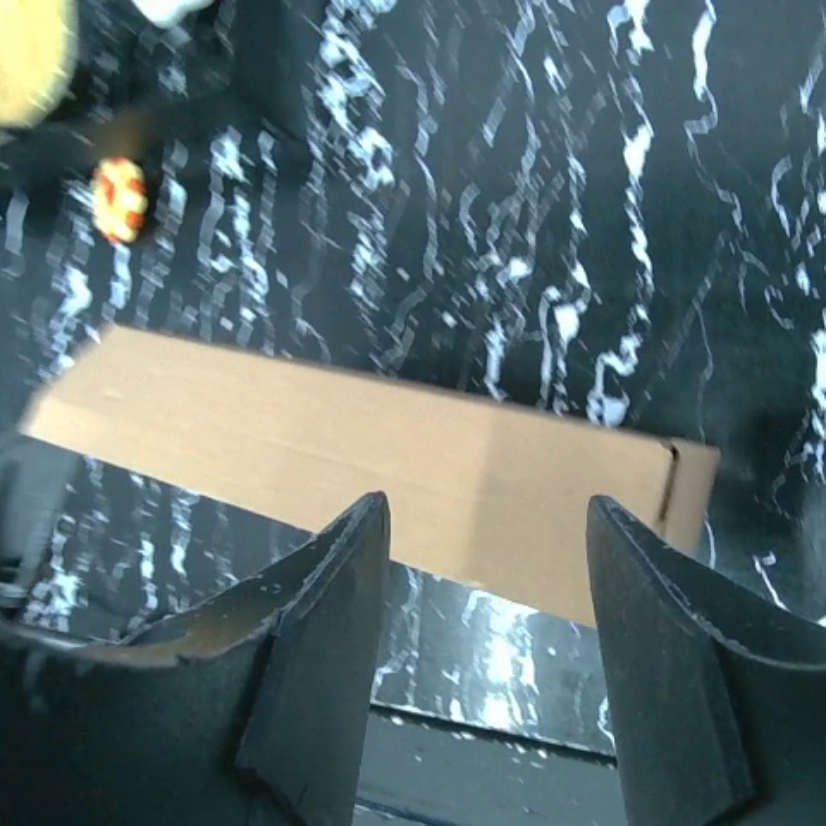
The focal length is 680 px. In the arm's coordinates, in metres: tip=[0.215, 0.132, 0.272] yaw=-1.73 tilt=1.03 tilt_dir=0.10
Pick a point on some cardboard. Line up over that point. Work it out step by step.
Cardboard: at (489, 482)
Where the gripper would land: (568, 503)
Error right in the image: about -0.026 m
Error up in the image: about 0.007 m
Image right, in the arm's axes = (cos(yaw), sin(yaw)) = (cos(-1.73), sin(-1.73)) = (-0.159, -0.987)
Image up, in the arm's axes = (-sin(yaw), cos(yaw)) = (0.987, -0.159)
Move = error right * image right + error up * image up = -0.026 * (-0.159, -0.987) + 0.007 * (0.987, -0.159) = (0.011, 0.025) m
Goal = tip + move = (0.215, 0.132) + (0.011, 0.025) = (0.226, 0.157) m
Distance to move = sqrt(0.011^2 + 0.025^2) = 0.027 m
Lined up before the move (within 0.02 m)? 0.027 >= 0.02, so no
